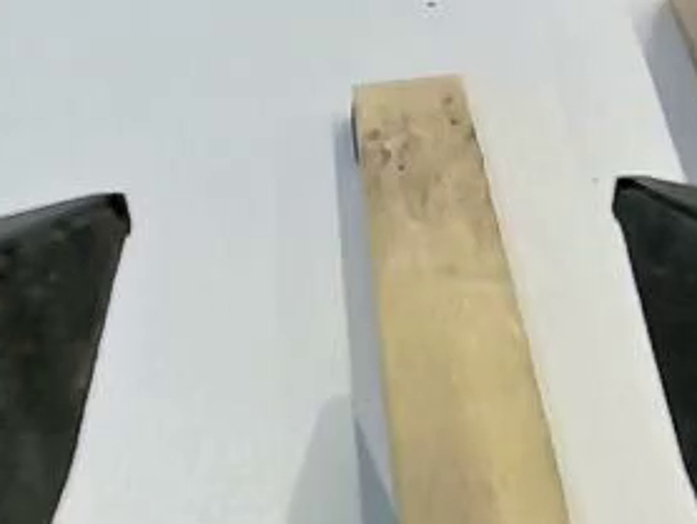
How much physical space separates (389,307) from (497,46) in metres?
0.085

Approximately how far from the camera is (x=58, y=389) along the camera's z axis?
3.22 inches

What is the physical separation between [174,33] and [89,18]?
27mm

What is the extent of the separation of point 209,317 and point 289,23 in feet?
0.296

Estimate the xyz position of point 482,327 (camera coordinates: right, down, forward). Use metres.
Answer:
(0.025, 0.012, 0.144)

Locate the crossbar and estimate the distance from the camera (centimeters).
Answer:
(455, 362), 14.1 centimeters

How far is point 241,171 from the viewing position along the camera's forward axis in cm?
17.5

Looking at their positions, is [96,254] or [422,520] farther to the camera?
[422,520]

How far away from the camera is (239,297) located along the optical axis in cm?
15.9

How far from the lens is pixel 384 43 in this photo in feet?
0.642

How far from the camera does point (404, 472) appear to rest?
13.0 cm

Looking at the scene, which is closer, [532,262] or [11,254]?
[11,254]

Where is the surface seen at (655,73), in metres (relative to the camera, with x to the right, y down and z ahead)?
(0.076, -0.047, 0.186)

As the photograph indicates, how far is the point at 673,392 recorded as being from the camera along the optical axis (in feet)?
0.282

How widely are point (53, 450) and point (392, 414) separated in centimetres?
6.8

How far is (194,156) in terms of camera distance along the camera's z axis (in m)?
0.179

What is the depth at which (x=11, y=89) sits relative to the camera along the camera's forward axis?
195 mm

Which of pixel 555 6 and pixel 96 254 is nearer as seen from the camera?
pixel 96 254
